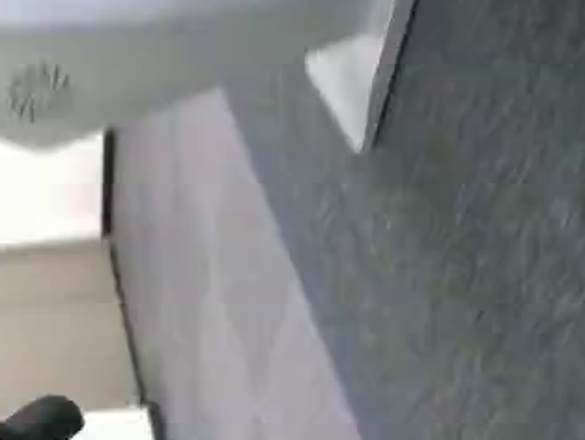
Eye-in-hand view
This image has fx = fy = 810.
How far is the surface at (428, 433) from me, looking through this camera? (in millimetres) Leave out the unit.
1314

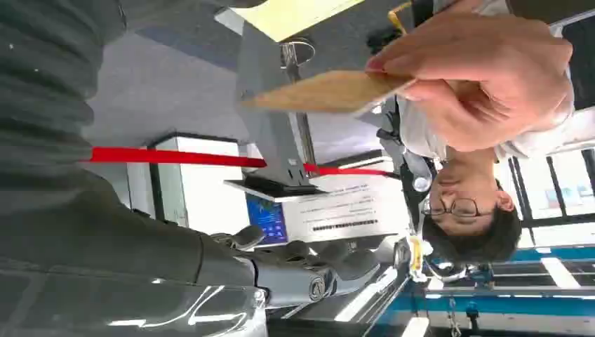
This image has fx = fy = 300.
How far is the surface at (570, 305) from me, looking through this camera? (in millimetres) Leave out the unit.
3239

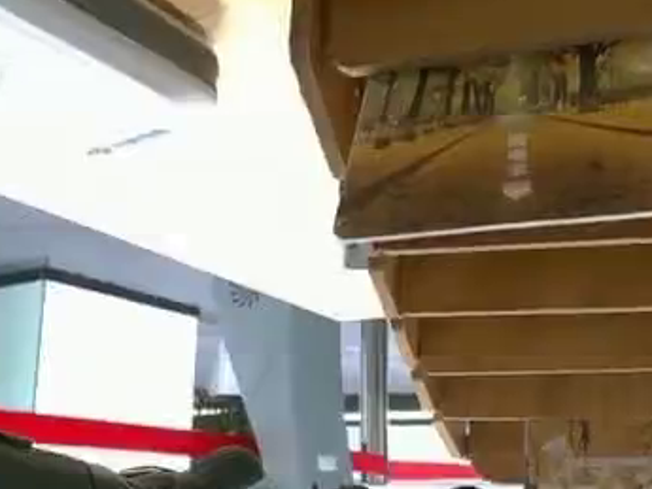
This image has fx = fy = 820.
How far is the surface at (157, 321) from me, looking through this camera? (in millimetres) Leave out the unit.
4029

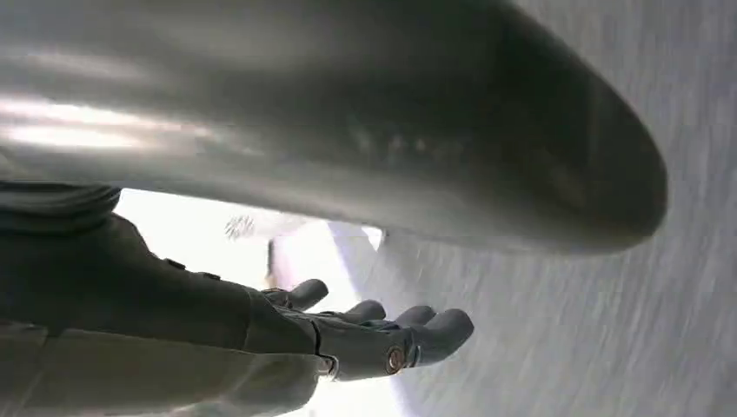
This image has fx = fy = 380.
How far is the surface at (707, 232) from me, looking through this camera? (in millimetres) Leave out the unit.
538

